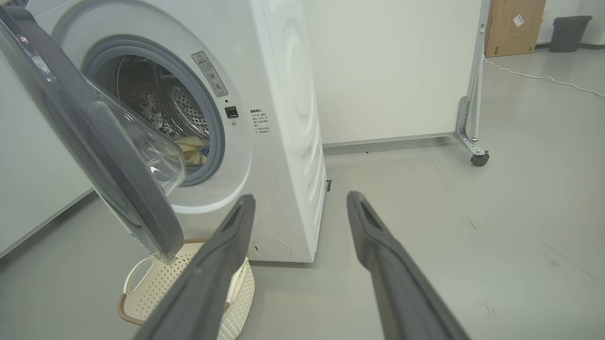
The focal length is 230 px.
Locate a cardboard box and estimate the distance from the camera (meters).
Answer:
(515, 25), 1.913 meters

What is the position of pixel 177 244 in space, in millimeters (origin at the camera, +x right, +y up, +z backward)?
(-181, -113, -344)

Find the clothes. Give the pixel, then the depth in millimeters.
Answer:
(192,146), 675 millimeters

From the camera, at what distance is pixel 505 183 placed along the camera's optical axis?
779mm

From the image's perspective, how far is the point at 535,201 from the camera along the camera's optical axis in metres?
0.687

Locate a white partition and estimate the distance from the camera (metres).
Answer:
(401, 71), 0.913 metres

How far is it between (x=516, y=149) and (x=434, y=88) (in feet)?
1.384

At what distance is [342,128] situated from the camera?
1.056m

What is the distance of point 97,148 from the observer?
0.832ft

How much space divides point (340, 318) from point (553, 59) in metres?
2.701

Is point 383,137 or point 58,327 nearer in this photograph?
point 58,327

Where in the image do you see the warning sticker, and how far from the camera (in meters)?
(209,74), 0.413 meters

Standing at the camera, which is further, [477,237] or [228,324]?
[477,237]

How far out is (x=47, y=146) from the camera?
1046 mm

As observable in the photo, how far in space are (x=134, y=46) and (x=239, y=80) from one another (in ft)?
0.674

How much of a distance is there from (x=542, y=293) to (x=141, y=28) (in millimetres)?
947

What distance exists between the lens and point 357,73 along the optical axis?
933 millimetres

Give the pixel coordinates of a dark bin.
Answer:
[570, 29]

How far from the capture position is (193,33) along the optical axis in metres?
0.366

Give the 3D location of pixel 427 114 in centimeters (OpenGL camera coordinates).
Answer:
(54.1, 22.8, -99.1)

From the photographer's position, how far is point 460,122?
989 millimetres

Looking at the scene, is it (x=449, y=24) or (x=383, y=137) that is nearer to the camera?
(x=449, y=24)
